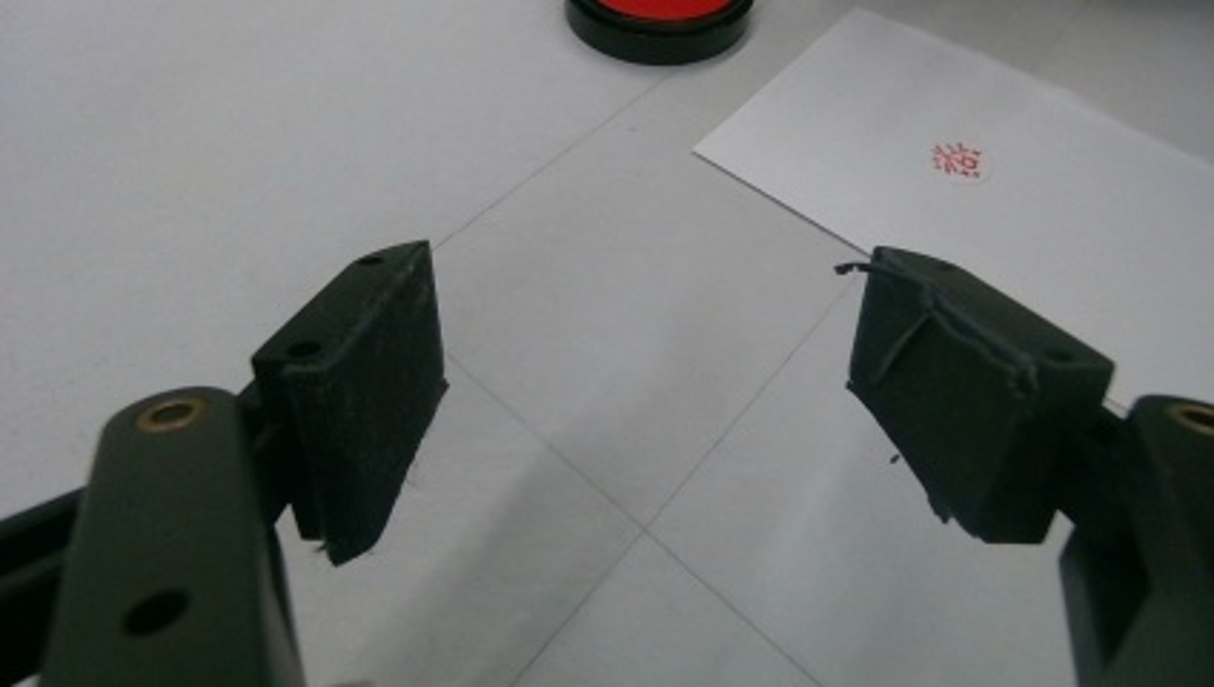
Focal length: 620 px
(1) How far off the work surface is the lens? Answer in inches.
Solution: 5.4 inches
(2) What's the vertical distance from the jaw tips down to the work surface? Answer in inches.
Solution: 1.8 inches
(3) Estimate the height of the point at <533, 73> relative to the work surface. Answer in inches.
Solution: 0.0 inches
